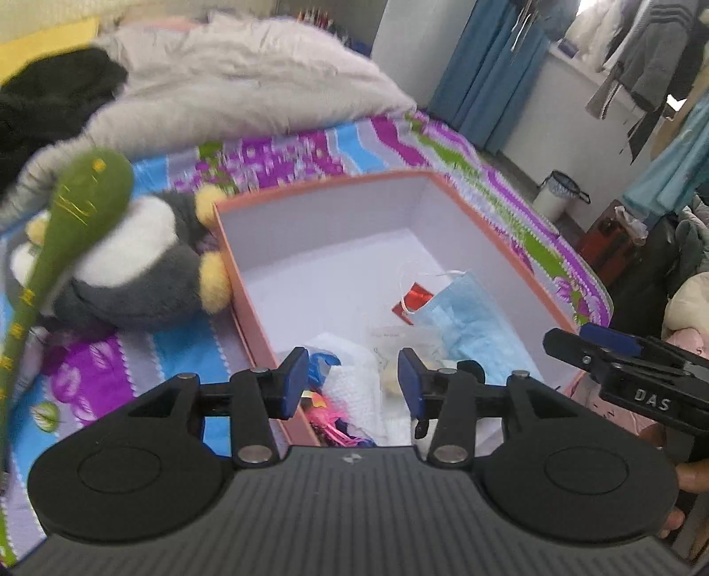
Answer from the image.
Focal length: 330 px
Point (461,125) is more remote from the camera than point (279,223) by 168 centimetres.
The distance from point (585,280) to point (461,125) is 183 centimetres.
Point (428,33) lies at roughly 161 centimetres from the camera.
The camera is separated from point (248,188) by 50 centimetres.
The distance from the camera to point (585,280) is 59 centimetres.
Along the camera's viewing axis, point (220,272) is 30 centimetres out.
